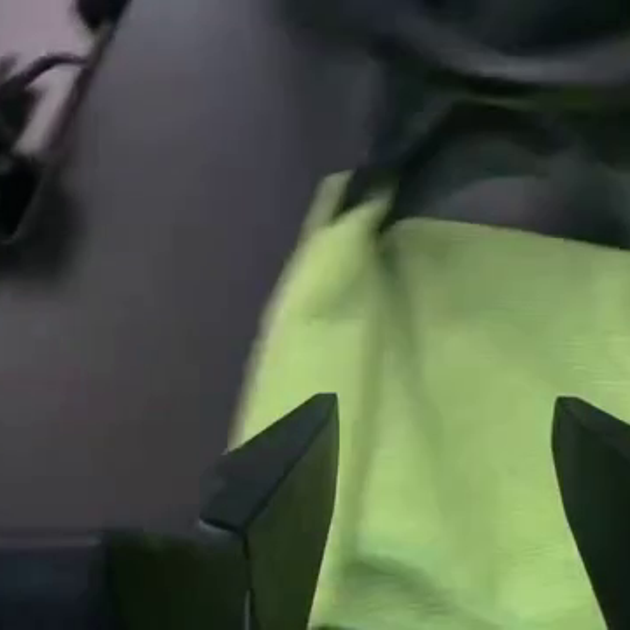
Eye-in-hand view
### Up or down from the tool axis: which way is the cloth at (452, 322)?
down

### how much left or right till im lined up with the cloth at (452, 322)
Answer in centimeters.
right: 1.1cm

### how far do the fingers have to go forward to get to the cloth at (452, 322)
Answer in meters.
about 0.113m

